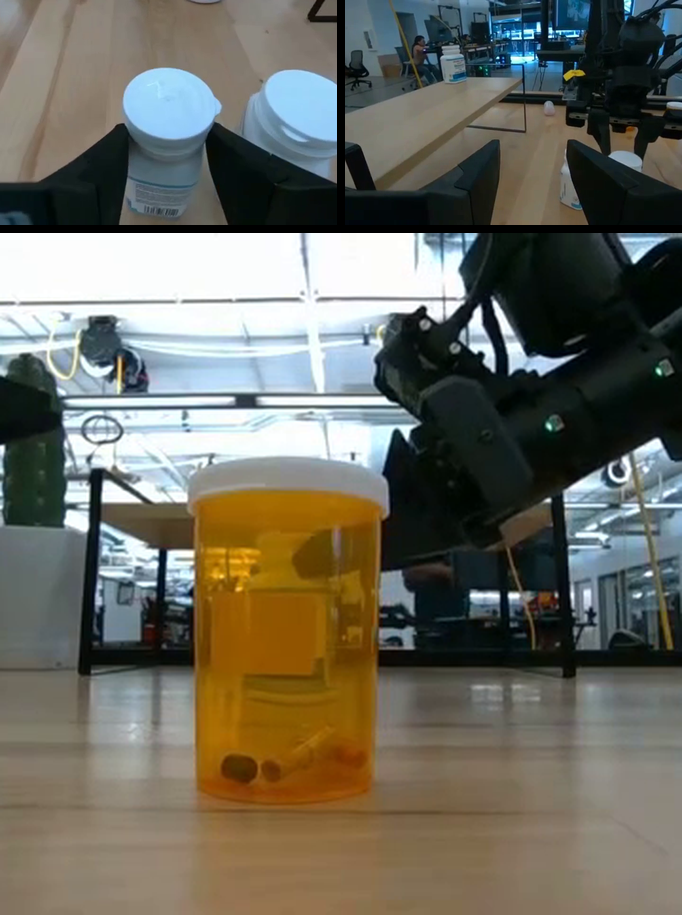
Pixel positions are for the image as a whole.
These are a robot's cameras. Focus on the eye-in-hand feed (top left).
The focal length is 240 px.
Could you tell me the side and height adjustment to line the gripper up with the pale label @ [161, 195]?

0.1 cm to the left and 3.2 cm down

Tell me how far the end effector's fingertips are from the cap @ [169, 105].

1.5 cm

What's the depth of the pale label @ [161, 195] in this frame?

11.6 cm

